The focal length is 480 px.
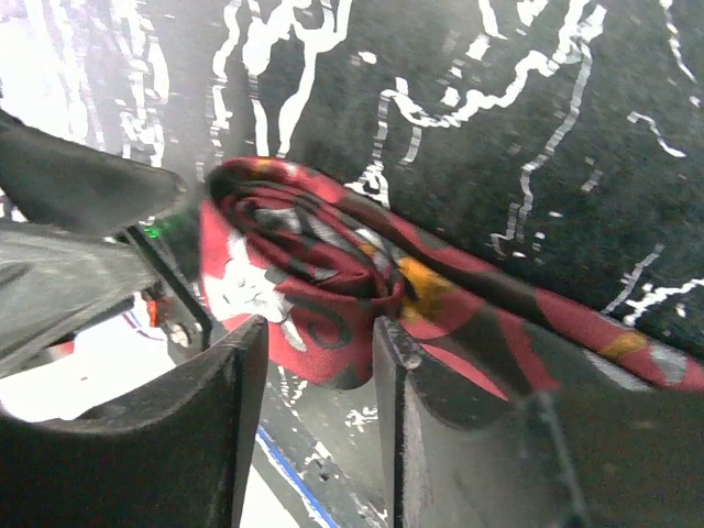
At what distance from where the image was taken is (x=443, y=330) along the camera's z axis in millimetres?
156

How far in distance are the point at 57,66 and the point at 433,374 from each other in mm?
387

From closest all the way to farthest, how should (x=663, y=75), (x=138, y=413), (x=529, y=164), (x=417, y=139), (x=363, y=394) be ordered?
(x=138, y=413)
(x=663, y=75)
(x=529, y=164)
(x=417, y=139)
(x=363, y=394)

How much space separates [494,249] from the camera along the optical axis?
0.14m

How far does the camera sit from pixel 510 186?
0.13m

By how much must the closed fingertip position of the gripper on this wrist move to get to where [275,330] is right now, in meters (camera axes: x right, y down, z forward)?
(-0.013, 0.002, 0.001)

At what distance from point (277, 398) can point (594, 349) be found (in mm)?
216

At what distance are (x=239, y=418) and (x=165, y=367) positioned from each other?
1.241 ft

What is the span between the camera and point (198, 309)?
1.110ft

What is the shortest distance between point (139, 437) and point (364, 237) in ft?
0.39

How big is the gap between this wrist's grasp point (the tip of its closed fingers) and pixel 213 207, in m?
0.05

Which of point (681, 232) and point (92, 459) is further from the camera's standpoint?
point (681, 232)

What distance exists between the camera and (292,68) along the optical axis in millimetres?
175

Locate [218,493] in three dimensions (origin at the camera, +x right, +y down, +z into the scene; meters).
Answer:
(-0.025, 0.042, 0.087)

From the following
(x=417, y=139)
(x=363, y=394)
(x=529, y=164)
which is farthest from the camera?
(x=363, y=394)

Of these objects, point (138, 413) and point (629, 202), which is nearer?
point (138, 413)

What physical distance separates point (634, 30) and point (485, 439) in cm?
9.7

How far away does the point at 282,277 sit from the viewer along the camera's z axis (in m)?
0.14

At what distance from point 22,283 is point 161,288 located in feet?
0.75

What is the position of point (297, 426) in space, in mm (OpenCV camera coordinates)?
(-34, 101, 296)

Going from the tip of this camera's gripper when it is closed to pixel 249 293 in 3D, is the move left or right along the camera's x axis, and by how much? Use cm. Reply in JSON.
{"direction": "left", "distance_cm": 2.2}

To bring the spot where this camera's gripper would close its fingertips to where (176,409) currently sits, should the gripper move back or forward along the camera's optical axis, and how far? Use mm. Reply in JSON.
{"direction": "back", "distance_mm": 75}

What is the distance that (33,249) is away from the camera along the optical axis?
0.14 m

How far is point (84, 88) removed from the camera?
1.077 ft

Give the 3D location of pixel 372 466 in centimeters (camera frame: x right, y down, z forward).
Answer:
(1.0, 10.5, 24.5)

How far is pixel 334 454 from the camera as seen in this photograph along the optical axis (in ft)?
0.89

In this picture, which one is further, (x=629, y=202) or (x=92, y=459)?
(x=629, y=202)
